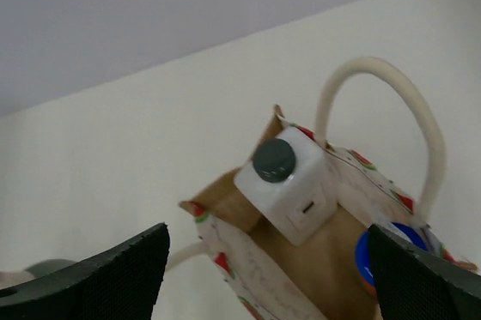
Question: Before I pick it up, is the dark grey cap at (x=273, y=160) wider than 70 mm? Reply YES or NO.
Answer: NO

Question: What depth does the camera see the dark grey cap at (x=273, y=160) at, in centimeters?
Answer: 27.0 cm

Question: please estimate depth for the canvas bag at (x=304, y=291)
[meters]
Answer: 0.397 m

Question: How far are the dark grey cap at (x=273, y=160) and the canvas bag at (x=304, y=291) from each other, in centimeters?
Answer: 19.6 cm

